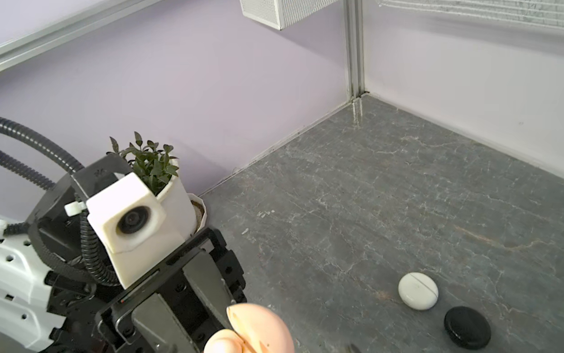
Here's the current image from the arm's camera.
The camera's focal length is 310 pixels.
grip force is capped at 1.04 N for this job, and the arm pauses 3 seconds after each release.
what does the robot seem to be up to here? handling small objects on a tabletop
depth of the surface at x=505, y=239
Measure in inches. 19.2 in.
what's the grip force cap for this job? the grip force is capped at 1.04 N.
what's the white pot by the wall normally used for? holding a plant
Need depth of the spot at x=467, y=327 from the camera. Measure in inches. 15.6 in.
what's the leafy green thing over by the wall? it's a small potted plant.
